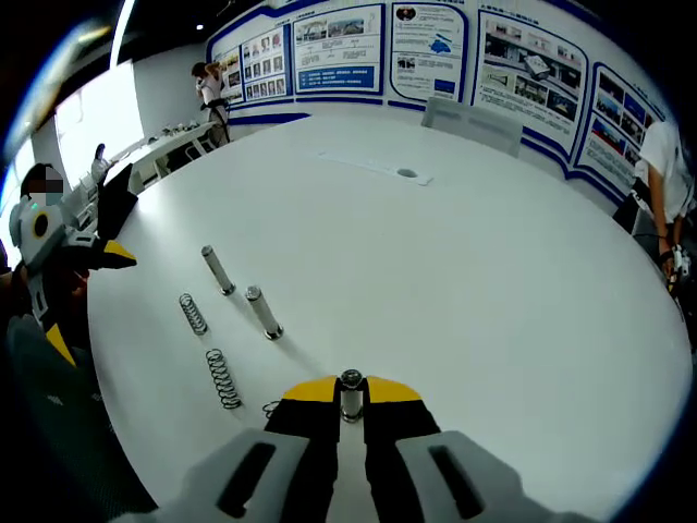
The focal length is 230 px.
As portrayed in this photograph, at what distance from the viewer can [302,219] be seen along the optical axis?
30.6 centimetres

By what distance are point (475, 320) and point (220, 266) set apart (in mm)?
251

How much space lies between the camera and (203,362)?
0.163m

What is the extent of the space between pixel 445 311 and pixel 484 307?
0.149 feet

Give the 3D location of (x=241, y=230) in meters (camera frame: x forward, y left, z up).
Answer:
(0.291, 0.155, 0.053)

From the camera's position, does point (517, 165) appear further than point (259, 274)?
Yes

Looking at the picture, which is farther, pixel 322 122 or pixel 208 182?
pixel 322 122

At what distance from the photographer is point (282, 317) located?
0.659 feet

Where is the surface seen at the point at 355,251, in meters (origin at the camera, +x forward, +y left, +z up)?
(0.262, -0.003, 0.020)

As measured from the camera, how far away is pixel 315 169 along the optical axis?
430 mm

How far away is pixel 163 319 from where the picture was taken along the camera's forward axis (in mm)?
188

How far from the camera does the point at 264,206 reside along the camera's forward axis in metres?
0.333

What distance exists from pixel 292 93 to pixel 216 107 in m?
1.004

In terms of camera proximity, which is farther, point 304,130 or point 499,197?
point 304,130

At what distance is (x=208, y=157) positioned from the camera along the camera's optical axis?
579mm

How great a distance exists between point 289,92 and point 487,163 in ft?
8.908

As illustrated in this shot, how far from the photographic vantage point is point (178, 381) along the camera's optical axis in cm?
14.5
